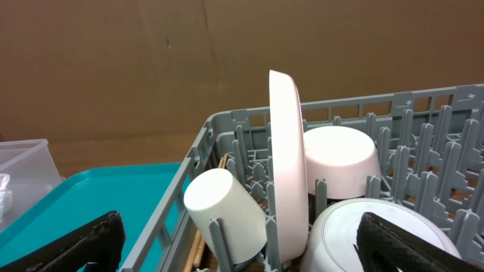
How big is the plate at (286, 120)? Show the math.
Real size ~ 14.4 cm
Edge pixels: (283, 74), (295, 256)
Size in pixels = sqrt((295 - 283)**2 + (256 - 74)**2) = 182 px
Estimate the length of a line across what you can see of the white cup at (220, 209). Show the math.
Real size ~ 10.2 cm
Edge pixels: (195, 177), (255, 254)
Size in pixels = sqrt((255 - 195)**2 + (254 - 177)**2) = 98 px
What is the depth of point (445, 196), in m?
0.30
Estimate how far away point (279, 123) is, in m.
0.17
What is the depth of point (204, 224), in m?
0.24
